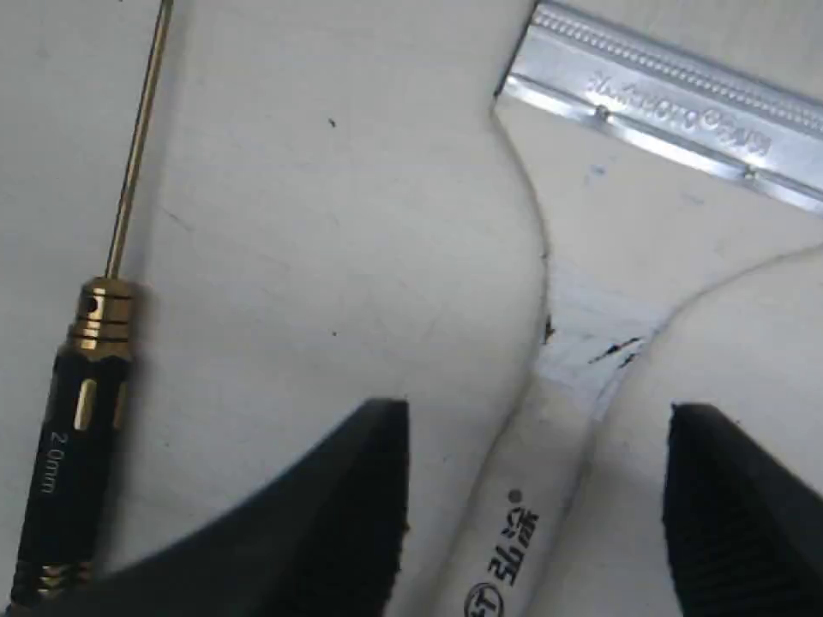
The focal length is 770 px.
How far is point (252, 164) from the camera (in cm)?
20.5
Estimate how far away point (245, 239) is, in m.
0.204
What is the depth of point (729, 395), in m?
0.197
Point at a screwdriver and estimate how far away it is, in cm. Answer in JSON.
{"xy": [81, 412], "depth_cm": 18.8}
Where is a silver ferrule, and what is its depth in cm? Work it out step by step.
Location: (688, 129)
Opposite edges: (665, 157), (703, 59)
Span in the image = √((703 - 665)² + (157 - 59)²) = 105 px
True span ≈ 2.8 cm
Depth = focal length · true span / span in the image = 770 · 2.8 / 105 = 20.5 cm
